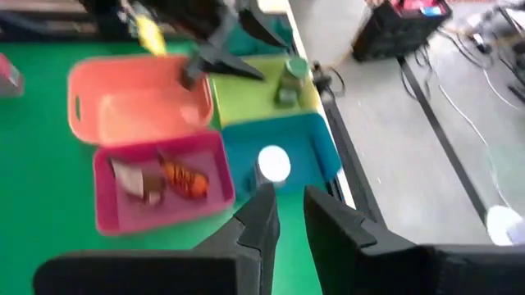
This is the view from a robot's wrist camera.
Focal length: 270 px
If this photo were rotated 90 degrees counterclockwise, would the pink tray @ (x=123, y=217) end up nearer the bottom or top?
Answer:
Bottom.
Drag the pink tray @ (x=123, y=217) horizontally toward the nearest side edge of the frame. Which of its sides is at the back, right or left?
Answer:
Right.
